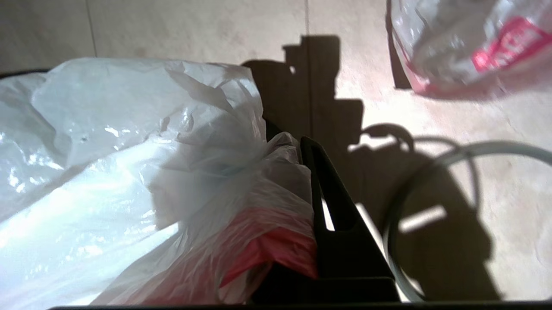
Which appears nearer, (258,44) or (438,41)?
(438,41)

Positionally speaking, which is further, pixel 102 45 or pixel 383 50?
pixel 102 45

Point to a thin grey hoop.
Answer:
(495, 149)

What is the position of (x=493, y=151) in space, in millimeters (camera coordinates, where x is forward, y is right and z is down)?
(334, 264, -4)

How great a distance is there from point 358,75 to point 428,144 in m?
0.12

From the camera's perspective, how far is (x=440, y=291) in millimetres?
374

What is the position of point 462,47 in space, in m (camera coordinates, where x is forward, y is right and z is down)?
(0.192, 0.130, -0.075)

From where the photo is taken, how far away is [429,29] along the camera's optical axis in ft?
0.92

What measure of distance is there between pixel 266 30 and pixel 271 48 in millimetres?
23

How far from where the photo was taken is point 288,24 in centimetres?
34.8

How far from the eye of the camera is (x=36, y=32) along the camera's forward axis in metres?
0.41

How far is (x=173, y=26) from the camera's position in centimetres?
37.4

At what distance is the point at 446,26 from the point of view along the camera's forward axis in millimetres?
251

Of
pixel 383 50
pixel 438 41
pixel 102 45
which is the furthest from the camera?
pixel 102 45

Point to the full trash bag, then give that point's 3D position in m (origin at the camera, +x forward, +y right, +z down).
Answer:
(465,43), at (0.191, 0.131, -0.078)

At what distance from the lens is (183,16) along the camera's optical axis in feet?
1.21

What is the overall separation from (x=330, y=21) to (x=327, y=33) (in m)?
0.01

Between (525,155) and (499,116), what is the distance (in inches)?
2.24

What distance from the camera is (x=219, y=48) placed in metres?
0.37
